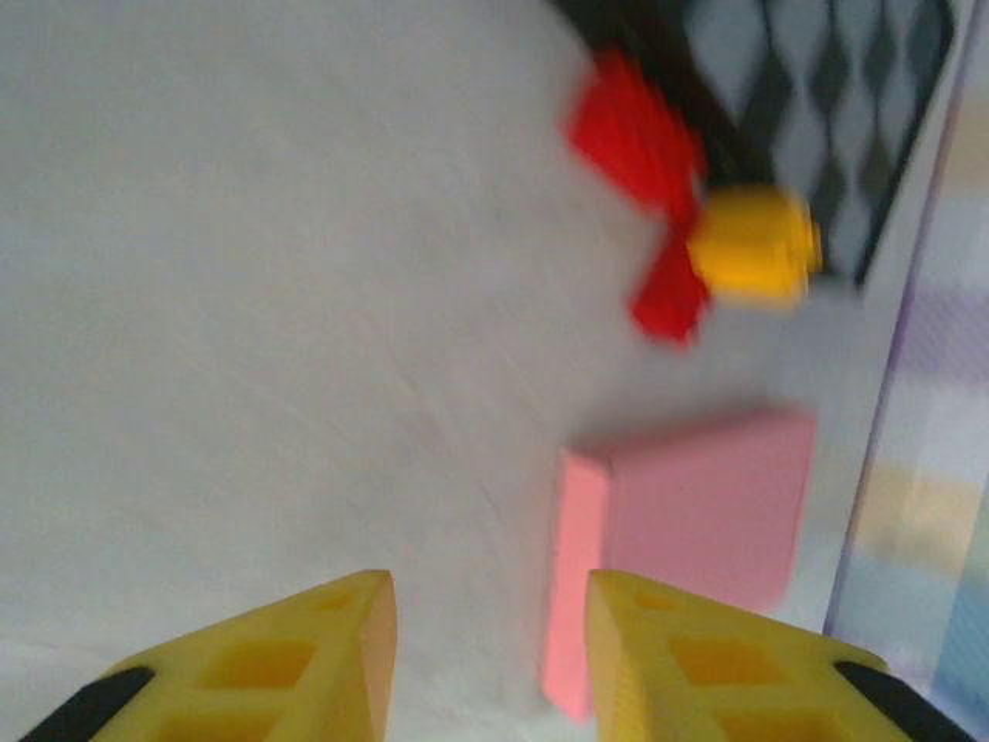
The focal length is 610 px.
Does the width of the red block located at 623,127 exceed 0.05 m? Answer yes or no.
No.
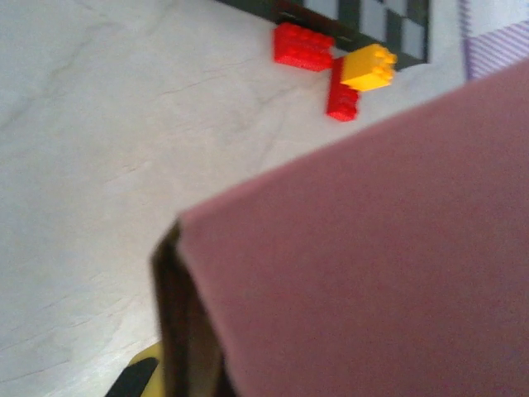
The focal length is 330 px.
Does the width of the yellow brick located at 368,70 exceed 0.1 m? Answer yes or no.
No.
